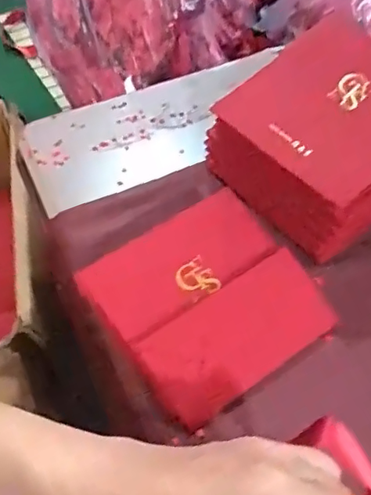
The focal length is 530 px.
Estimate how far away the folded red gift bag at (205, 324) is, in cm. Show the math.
Edge pixels: (152, 228), (262, 379)
True size ~ 13.9 cm
Size in pixels = sqrt((262 - 152)**2 + (379 - 228)**2) = 187 px
Depth = focal length * true size / size in pixels = 530 * 13.9 / 187 = 39.4 cm
